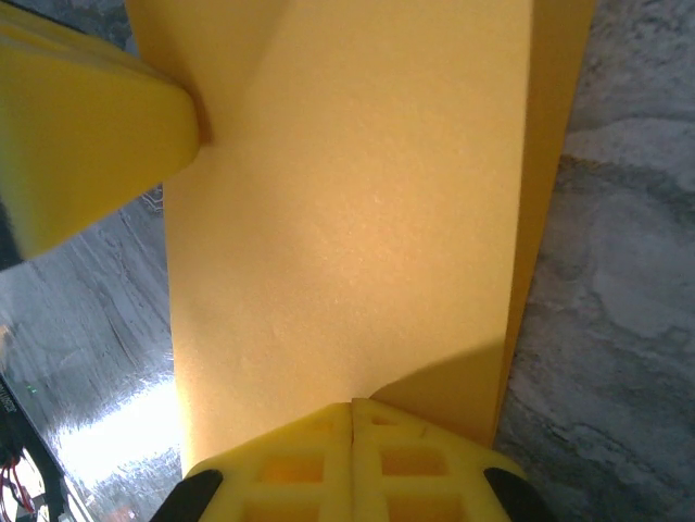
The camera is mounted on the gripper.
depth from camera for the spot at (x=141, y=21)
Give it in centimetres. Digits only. 9.7
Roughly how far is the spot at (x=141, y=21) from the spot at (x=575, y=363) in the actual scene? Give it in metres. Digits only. 0.113
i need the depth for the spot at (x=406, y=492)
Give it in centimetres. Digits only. 5.8
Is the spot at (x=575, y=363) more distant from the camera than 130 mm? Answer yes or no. No.
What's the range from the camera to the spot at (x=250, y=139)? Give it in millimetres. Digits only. 86
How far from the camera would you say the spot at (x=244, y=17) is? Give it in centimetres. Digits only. 7.8
